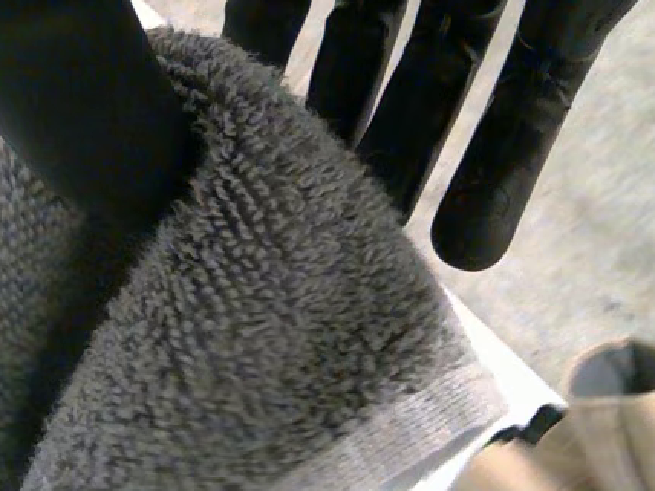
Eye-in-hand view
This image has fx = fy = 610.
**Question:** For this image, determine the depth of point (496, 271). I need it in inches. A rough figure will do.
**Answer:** The picture puts point (496, 271) at a depth of 26 inches.

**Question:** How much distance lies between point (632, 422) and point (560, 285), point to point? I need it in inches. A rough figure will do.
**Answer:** The direct distance between point (632, 422) and point (560, 285) works out to 17 inches.

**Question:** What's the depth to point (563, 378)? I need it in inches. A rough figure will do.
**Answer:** The estimated depth of point (563, 378) from the camera is 25 inches.

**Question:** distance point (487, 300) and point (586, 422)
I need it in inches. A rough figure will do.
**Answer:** A string stretched from point (487, 300) to point (586, 422) would measure 17 inches.

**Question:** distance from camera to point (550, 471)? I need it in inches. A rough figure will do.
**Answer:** The z-distance from the camera to point (550, 471) is 10 inches.

